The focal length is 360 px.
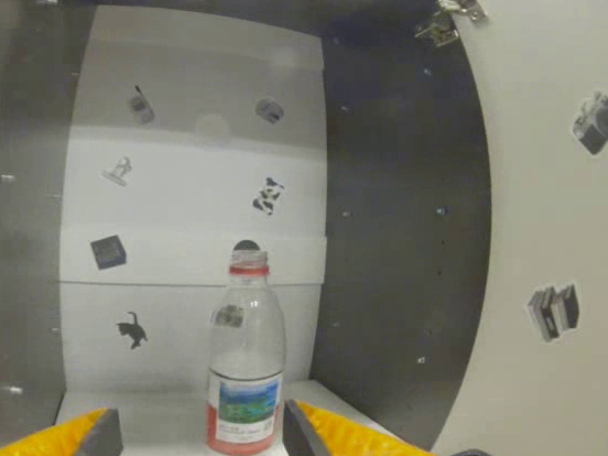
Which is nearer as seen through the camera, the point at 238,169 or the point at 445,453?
the point at 445,453

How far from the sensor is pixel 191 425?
0.317 meters

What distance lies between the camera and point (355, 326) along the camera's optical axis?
0.423 m

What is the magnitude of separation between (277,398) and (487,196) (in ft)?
0.833

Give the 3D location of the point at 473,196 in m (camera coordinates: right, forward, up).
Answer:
(0.153, 0.287, 0.031)

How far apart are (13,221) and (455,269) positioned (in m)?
0.366

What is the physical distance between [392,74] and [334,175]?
184 millimetres

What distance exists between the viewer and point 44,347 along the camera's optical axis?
0.853 ft

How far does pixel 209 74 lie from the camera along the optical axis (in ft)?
1.455

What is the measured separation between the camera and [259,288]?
269mm

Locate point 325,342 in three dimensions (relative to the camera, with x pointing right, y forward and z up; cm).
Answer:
(3.7, 47.2, -17.8)

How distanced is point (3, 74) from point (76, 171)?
241 millimetres

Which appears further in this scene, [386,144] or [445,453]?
[386,144]

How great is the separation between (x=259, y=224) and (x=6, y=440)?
0.396 meters

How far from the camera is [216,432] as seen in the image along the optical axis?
9.37 inches

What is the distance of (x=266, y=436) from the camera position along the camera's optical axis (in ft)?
0.813

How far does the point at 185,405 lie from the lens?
1.185ft

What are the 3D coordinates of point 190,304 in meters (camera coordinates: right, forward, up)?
(-0.140, 0.415, -0.110)

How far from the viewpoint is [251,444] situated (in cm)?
24.0

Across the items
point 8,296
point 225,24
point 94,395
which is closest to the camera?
point 8,296

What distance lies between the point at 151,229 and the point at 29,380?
0.816 ft

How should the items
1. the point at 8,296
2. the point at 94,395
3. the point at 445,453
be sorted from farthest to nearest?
1. the point at 94,395
2. the point at 445,453
3. the point at 8,296

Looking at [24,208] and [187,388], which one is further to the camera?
[187,388]
